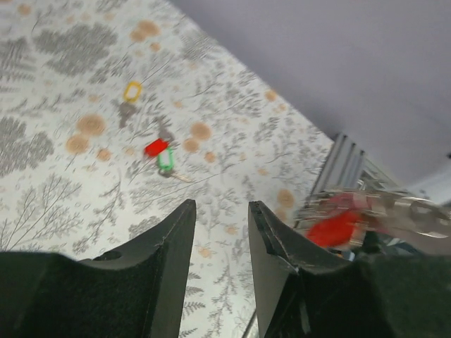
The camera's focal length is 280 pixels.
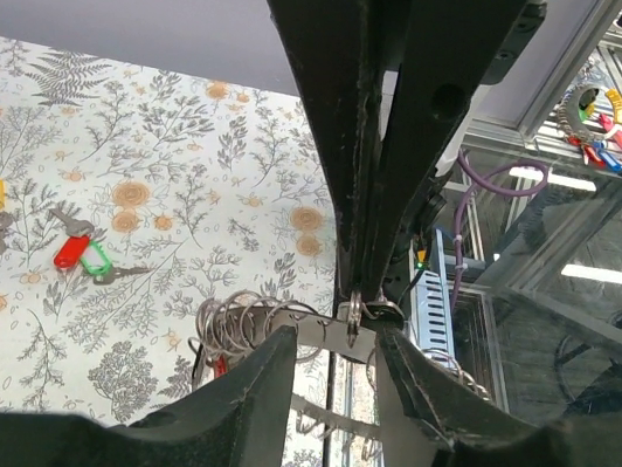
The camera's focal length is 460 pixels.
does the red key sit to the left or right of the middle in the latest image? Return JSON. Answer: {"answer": "left"}
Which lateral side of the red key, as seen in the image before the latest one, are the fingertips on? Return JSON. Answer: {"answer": "right"}
